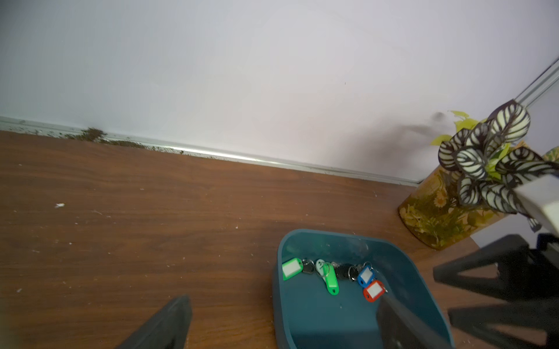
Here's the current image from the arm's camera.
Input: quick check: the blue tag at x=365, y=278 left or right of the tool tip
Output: Right
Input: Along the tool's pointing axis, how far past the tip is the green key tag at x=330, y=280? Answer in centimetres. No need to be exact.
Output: 16 cm
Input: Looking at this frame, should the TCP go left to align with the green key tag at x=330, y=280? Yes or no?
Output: No
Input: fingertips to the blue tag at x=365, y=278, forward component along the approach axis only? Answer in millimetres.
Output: 180 mm
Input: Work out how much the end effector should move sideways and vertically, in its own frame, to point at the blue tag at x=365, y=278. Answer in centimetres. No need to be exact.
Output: Right: 15 cm / down: 20 cm
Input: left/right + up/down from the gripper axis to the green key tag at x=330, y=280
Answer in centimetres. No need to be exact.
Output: Right: 8 cm / down: 19 cm
